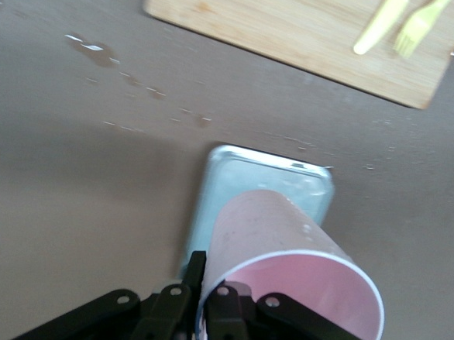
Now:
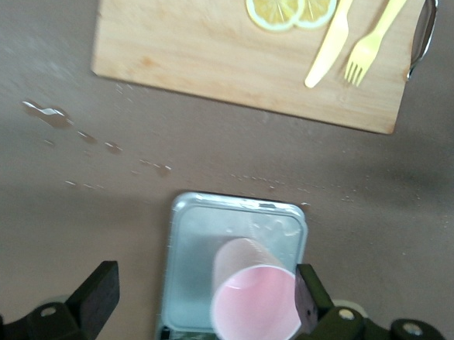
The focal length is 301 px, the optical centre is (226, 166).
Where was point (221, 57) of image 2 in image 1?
[277, 12]
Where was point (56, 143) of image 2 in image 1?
[100, 82]
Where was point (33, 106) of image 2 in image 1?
[78, 40]
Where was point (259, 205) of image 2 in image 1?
[291, 164]
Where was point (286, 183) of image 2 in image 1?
[316, 146]
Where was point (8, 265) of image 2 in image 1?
[45, 196]
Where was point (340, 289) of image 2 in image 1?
[347, 246]
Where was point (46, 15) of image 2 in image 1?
out of view
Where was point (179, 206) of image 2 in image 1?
[216, 157]
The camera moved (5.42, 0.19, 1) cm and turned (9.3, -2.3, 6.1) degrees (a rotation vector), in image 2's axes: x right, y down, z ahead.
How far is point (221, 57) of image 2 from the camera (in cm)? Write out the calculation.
Same point in image 1: (277, 12)
Lens distortion: small
With the camera's turn undone = (277, 12) rotated by (-9.3, 2.3, -6.1) degrees = (272, 64)
Disparity in x = 272 - 221 = 51 px
Pixels from centre = 272 - 226 = 46 px
Depth = (focal length * move right - pixels from centre * move ahead) / disparity = (301 * 5.42 - 46 * 1) / 51 = (1631.42 - 46) / 51 = 1585.42 / 51 = 31.1 cm
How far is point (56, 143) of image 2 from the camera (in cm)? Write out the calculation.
Same point in image 1: (100, 82)
Lens distortion: small
With the camera's turn undone = (100, 82) rotated by (-9.3, 2.3, -6.1) degrees = (112, 146)
Disparity in x = 112 - 56 = 56 px
Pixels from centre = 112 - 226 = -114 px
Depth = (focal length * move right - pixels from centre * move ahead) / disparity = (301 * 5.42 - (-114) * 1) / 56 = (1631.42 - (-114)) / 56 = 1745.42 / 56 = 31.2 cm
